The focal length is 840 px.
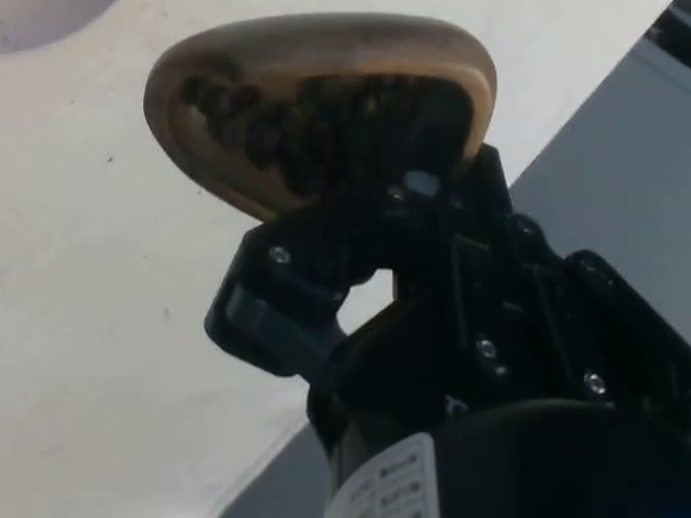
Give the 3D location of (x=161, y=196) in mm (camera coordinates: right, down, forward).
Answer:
(-109, -37, 502)

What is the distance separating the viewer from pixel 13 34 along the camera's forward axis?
33.3 centimetres

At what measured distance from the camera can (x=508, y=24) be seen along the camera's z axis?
1.942 ft

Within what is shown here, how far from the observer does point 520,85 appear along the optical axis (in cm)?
65.2

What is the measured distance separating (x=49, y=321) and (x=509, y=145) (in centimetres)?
38.8

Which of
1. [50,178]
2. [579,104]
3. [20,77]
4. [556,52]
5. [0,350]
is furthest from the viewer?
[579,104]

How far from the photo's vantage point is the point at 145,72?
438 millimetres

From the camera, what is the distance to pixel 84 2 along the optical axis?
0.339 metres

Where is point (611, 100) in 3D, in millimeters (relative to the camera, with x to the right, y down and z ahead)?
(442, -263, 1430)

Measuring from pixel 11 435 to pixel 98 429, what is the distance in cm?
7.0

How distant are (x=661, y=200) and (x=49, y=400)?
3.524 feet

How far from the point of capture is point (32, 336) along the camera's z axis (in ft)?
1.689

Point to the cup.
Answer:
(321, 97)

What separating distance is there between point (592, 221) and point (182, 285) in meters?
0.983

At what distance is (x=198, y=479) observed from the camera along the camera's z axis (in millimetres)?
769

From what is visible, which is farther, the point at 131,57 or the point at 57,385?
the point at 57,385

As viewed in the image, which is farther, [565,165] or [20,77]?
[565,165]

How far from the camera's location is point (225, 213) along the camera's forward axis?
54.6cm
